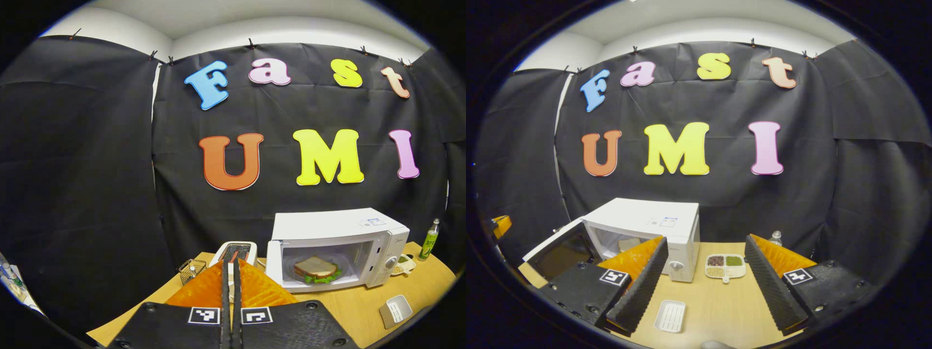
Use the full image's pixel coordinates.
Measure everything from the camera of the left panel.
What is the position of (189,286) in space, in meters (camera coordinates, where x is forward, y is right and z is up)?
(0.089, -0.028, -0.080)

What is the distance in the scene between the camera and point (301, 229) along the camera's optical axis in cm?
42.0

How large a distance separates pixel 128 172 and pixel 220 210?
489mm

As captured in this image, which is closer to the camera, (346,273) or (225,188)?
(346,273)

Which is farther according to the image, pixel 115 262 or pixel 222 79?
pixel 222 79

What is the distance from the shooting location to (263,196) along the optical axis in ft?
2.635

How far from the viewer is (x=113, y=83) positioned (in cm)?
62.4

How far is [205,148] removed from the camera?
0.853 metres

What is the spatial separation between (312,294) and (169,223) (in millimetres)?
766

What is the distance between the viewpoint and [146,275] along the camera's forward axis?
706mm

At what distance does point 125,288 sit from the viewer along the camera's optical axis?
0.588m

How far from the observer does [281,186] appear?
2.599 ft

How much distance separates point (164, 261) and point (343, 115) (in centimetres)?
130.2

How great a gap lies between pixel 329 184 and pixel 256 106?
56.0 cm

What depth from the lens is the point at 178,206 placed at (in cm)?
85.5

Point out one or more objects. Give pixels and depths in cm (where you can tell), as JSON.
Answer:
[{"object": "sandwich", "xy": [317, 269], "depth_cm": 43.4}, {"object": "green bottle", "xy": [430, 240]}, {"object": "white microwave oven", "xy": [335, 245]}, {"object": "wooden tabletop", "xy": [357, 309]}]

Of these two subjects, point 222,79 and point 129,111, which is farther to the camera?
point 222,79

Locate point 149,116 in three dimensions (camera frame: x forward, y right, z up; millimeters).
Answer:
(823, -443, 359)
